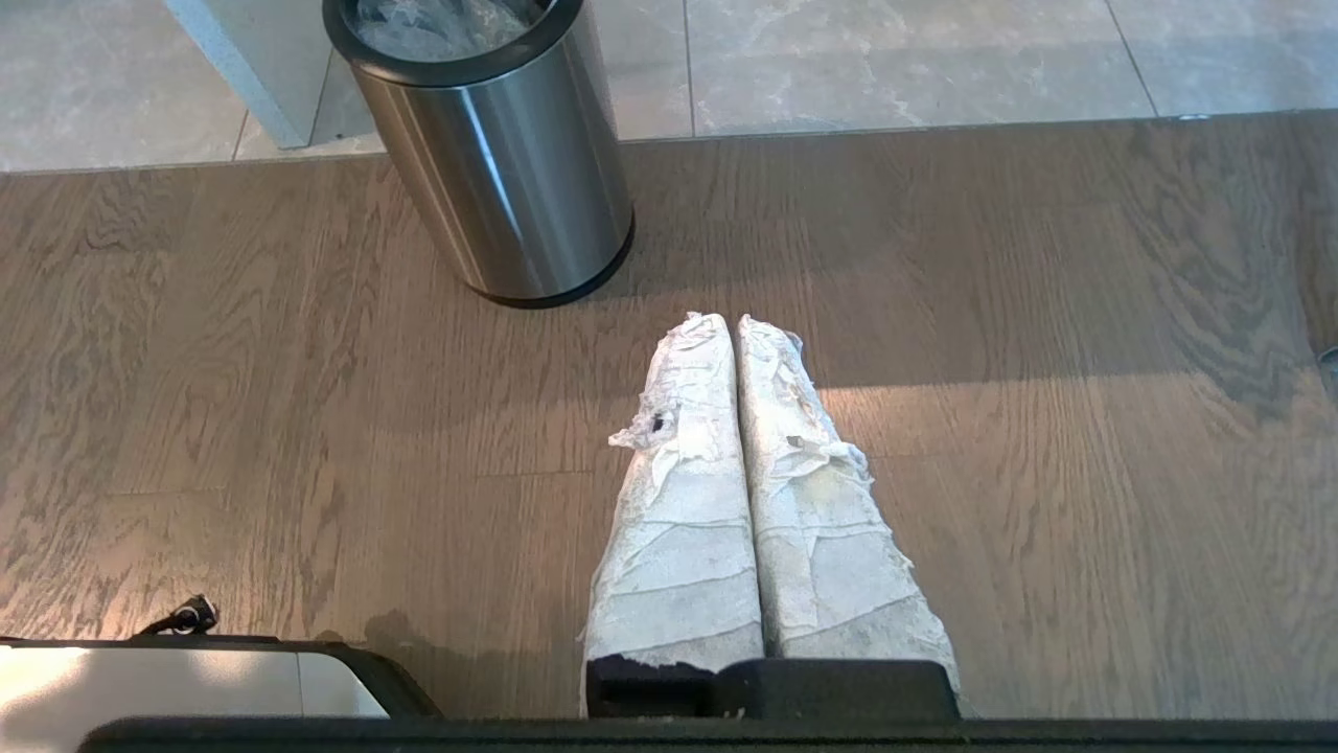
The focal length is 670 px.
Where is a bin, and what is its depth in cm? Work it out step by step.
Location: (502, 157)
Opposite edges: (392, 163), (609, 114)
Span in pixels = sqrt((609 - 392)^2 + (163 - 114)^2) = 222 px
True span ≈ 20.5 cm
Distance = focal length * true span / span in pixels = 670 * 20.5 / 222 = 61.9 cm
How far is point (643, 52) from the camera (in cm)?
95.3
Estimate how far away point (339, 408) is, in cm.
73.8
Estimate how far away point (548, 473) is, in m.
0.705
